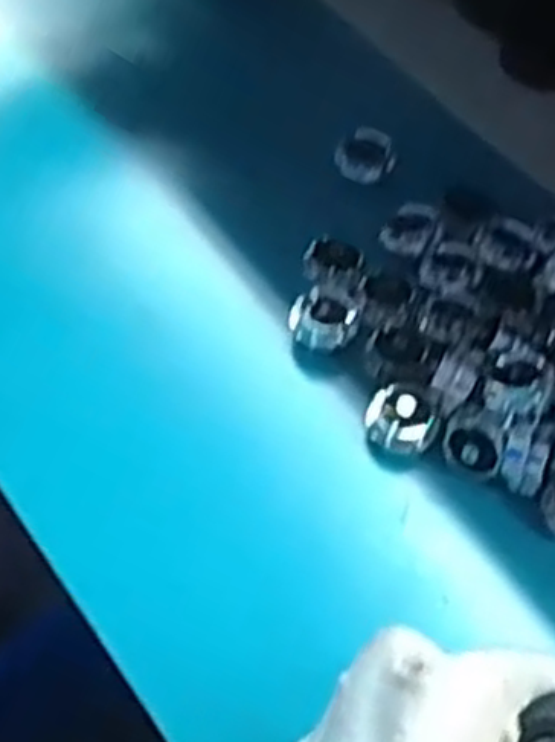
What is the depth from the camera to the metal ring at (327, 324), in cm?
41.0
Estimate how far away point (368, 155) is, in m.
0.452
